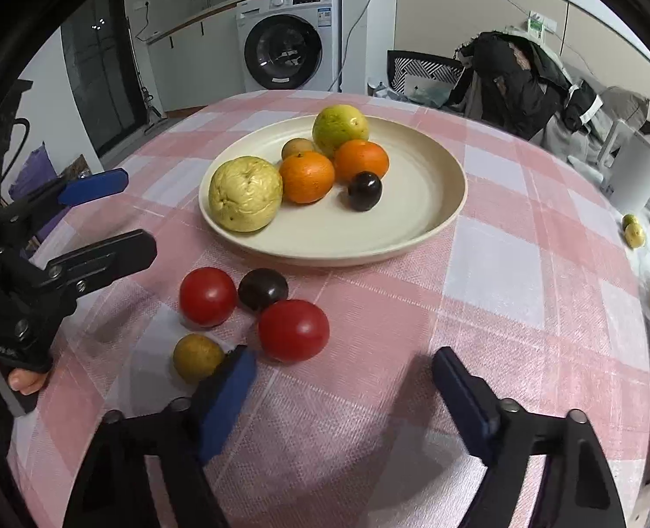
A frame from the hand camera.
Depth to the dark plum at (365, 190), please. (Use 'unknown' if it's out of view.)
About 173 millimeters.

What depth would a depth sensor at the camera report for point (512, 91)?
Depth: 622 millimeters.

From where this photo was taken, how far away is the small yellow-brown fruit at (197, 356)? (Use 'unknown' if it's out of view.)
The depth is 103 millimeters.

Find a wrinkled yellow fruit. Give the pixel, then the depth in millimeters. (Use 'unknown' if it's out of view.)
(245, 194), 142 millimeters

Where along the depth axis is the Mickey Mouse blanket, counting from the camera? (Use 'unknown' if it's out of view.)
unknown

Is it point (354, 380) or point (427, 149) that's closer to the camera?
Point (354, 380).

